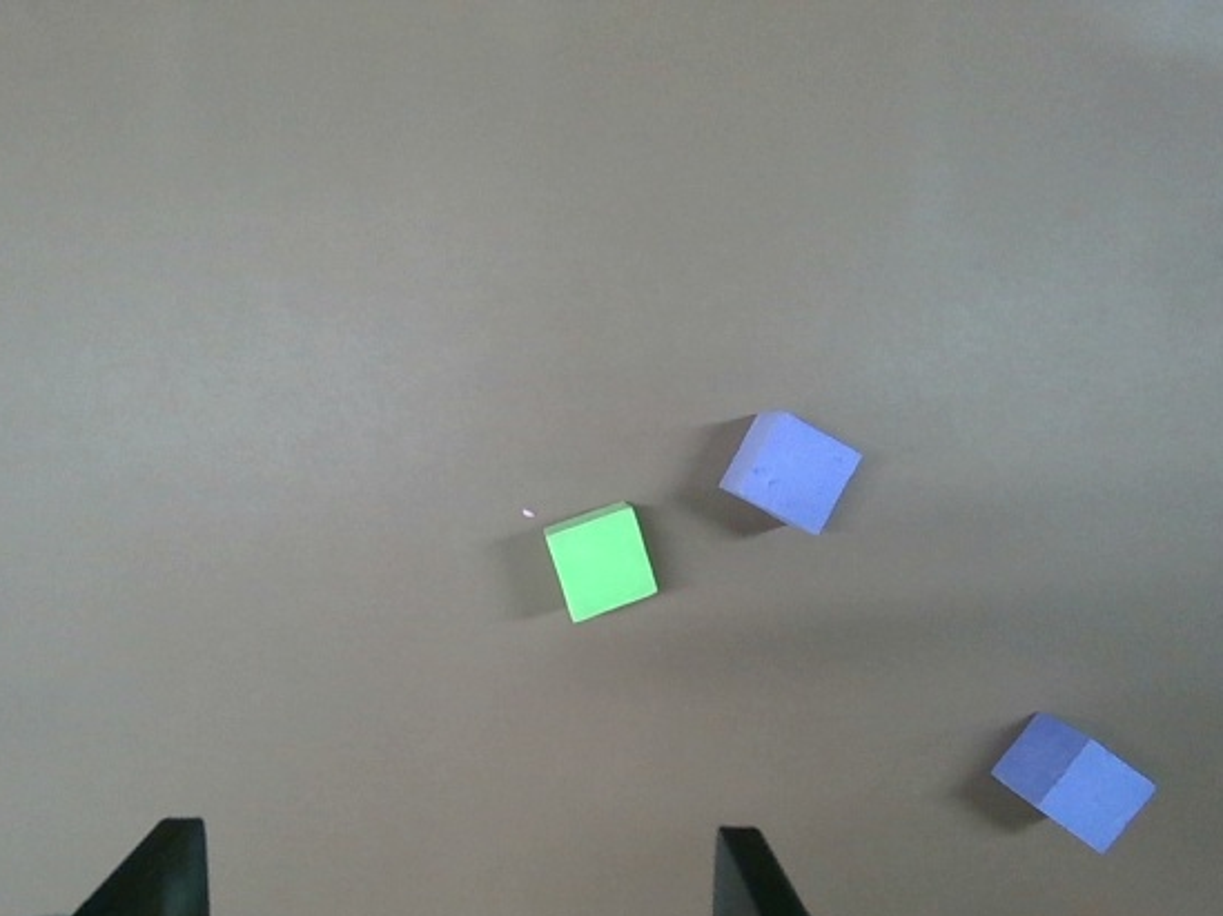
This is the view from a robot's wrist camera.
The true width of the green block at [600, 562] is 6.1 cm.
